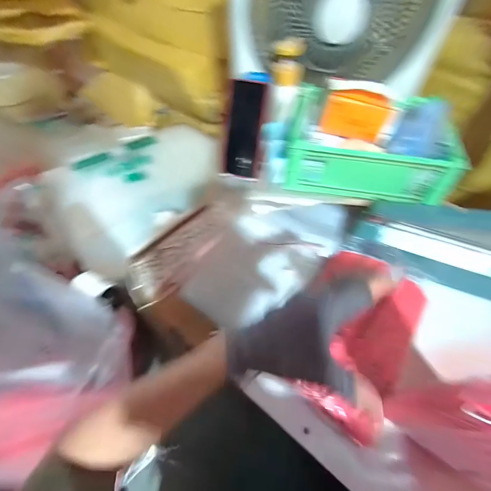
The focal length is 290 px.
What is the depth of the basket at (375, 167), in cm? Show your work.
Opposite edges: (289, 133), (469, 167)
Physical size ≈ 34.9 cm
Size in the image = √((469 − 289)² + (167 − 133)²) = 183 px
Depth = focal length × physical size / size in the image = 290 × 34.9 / 183 = 55.3 cm
